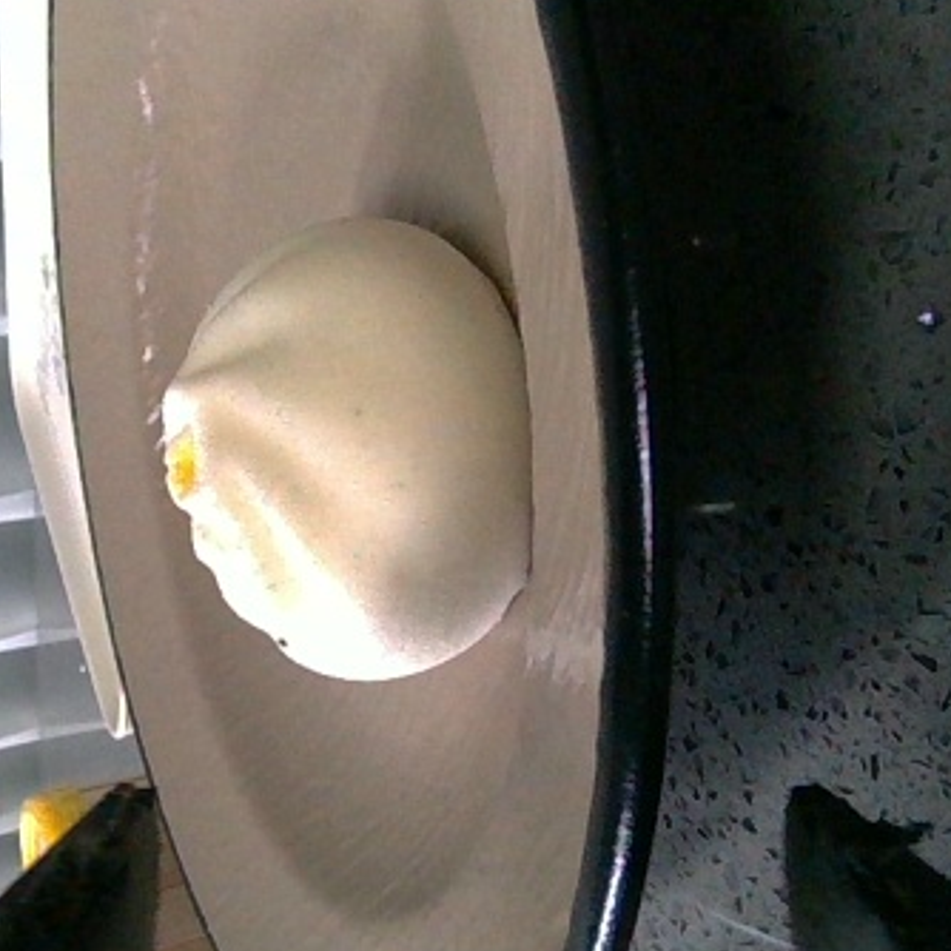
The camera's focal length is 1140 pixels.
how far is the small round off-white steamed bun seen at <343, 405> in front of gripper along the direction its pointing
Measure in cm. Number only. 4.1
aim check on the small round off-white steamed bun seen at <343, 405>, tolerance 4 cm Yes
